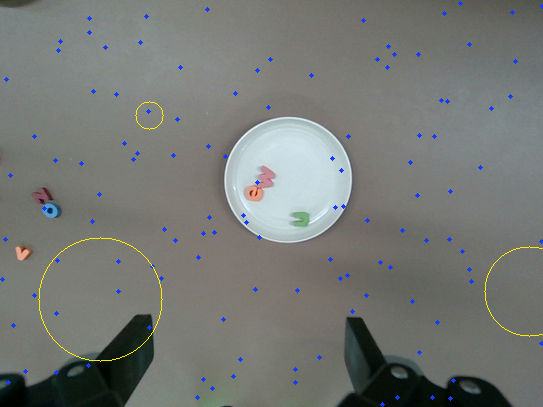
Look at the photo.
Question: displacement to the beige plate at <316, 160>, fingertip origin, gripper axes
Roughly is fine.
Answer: right: 3 in, up: 3 in, forward: 14 in

